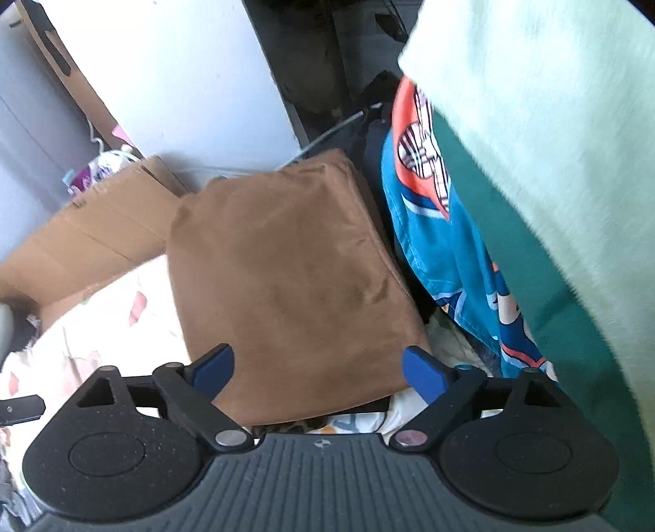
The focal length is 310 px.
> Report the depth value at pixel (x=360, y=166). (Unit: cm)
44.1 centimeters
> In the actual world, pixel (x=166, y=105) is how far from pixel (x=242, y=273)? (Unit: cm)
26.8 centimeters
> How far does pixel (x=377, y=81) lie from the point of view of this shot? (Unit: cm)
51.3 centimeters
